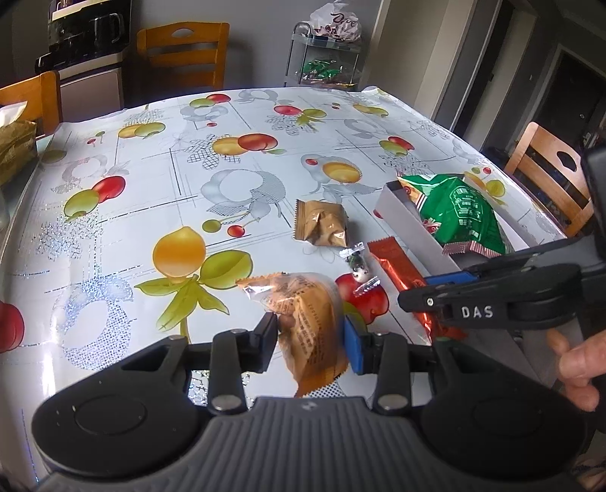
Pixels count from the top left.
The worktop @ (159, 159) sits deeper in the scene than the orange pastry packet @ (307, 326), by 202 mm.
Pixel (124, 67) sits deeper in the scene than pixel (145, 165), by 396 mm.
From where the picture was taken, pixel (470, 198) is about 253 mm away.
